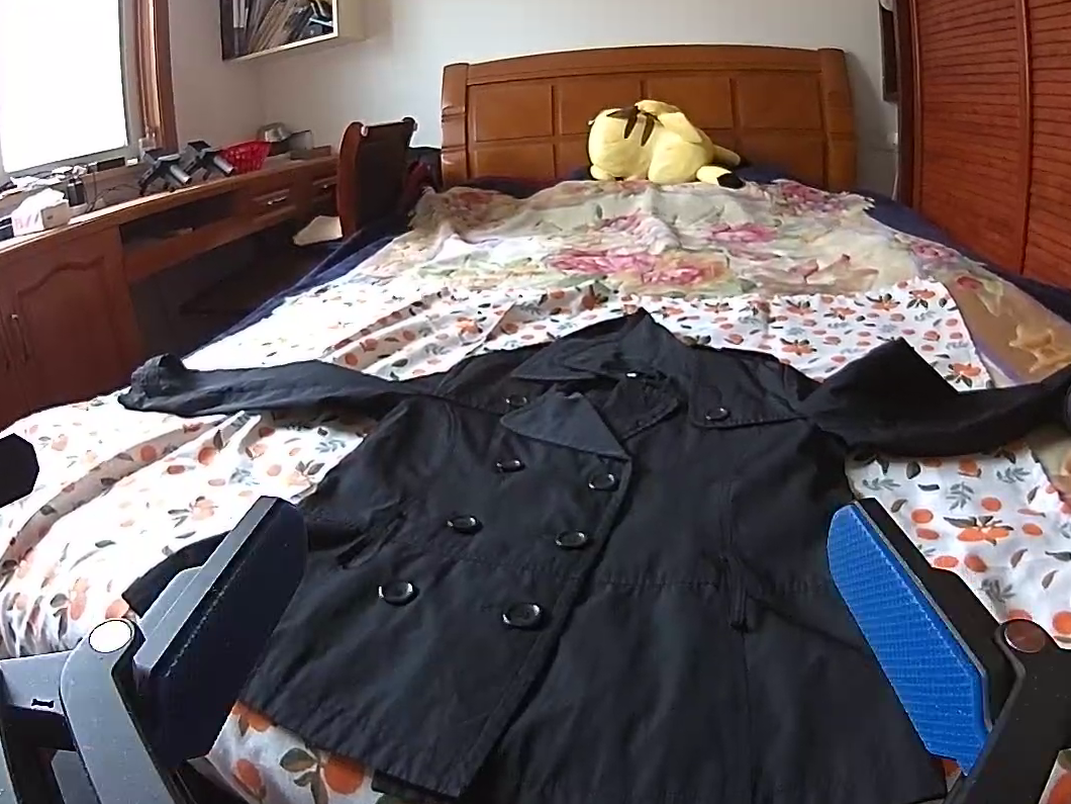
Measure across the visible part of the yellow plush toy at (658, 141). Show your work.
True size ≈ 38.5 cm
Edge pixels: (589, 137), (717, 145)
Size in the image = √((717 − 589)² + (145 − 137)²) = 128 px
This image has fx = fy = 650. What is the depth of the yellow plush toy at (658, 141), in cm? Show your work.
Depth = focal length × true size / size in the image = 650 × 38.5 / 128 = 195.5 cm
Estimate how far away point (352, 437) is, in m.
0.614
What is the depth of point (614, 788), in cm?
22.6
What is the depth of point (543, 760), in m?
0.241
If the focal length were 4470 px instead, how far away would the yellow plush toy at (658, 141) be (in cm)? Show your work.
Depth = focal length × true size / size in the image = 4470 × 38.5 / 128 = 1344.5 cm
